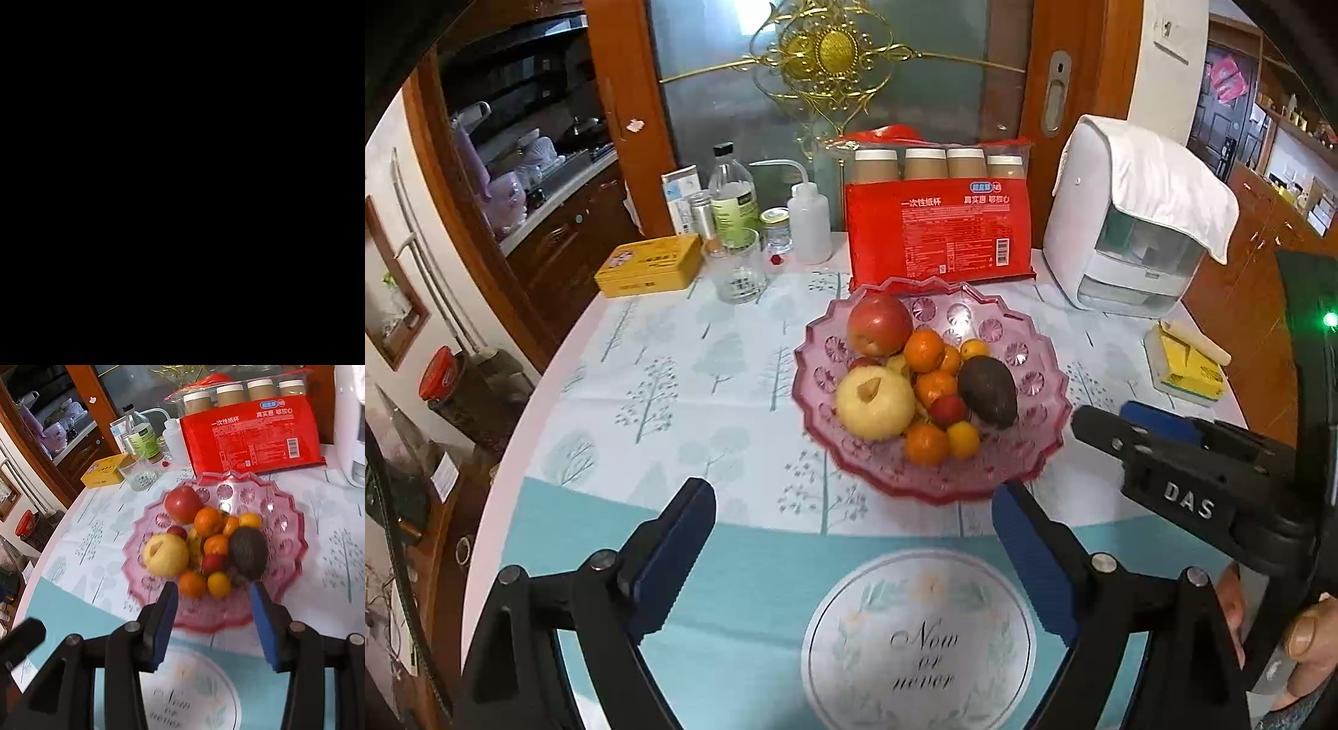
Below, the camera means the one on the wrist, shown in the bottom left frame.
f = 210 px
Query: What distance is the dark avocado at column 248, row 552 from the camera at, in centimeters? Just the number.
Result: 27
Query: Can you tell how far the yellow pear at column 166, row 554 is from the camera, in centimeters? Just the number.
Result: 28
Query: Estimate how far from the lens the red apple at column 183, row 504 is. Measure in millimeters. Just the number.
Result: 321
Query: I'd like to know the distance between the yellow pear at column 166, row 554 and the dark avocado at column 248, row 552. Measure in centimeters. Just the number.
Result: 11
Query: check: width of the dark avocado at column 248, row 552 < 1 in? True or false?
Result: False
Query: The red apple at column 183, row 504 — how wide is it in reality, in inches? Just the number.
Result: 2
